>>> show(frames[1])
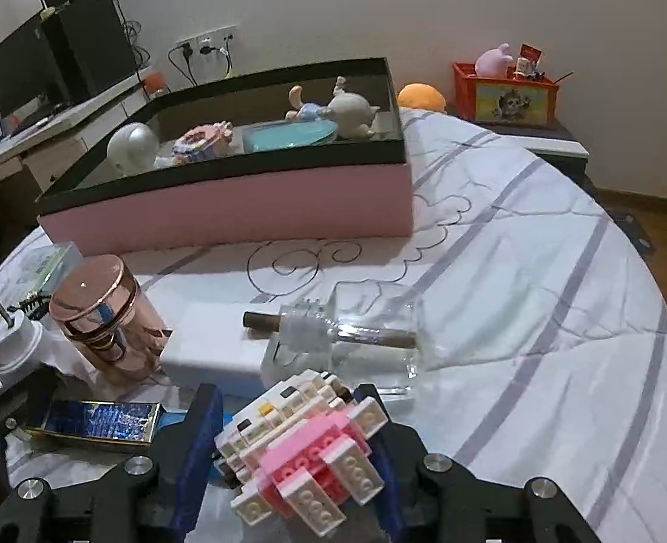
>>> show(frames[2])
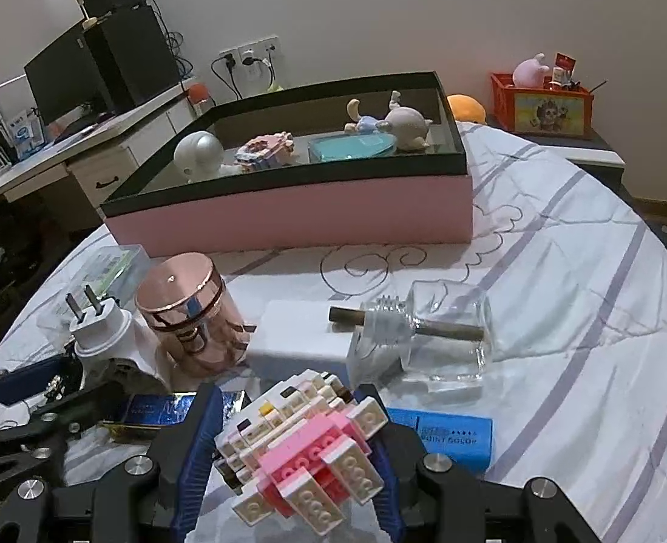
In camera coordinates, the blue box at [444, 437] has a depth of 123 mm.
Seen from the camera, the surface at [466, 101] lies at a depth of 966 mm.
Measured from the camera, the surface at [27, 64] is 1100 mm away.
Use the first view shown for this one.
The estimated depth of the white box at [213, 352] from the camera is 143 mm.
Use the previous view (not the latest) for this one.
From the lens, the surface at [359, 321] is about 155 mm away.
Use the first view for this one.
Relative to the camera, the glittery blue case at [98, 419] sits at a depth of 130 mm.
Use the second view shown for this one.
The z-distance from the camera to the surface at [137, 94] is 1047 mm.
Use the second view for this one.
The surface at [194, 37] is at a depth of 1175 mm.
